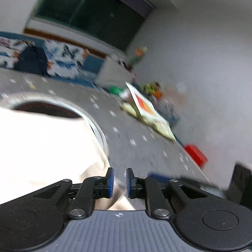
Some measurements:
* **which farther point column 190, row 215 vs the red block at column 196, row 155:** The red block at column 196, row 155.
* **the red block at column 196, row 155 distance from point column 123, row 185:** 125 centimetres.
* **viewer distance to point column 97, row 64:** 189 centimetres.
* **range to point column 197, row 39:** 166 centimetres.
* **point column 196, row 54 distance from point column 97, row 64:** 142 centimetres.
* **point column 123, row 185 z-depth:** 28 centimetres.
* **closer to viewer point column 217, row 115 vs point column 126, row 156:** Point column 126, row 156.
* **point column 196, row 54 observed depth:** 168 centimetres.
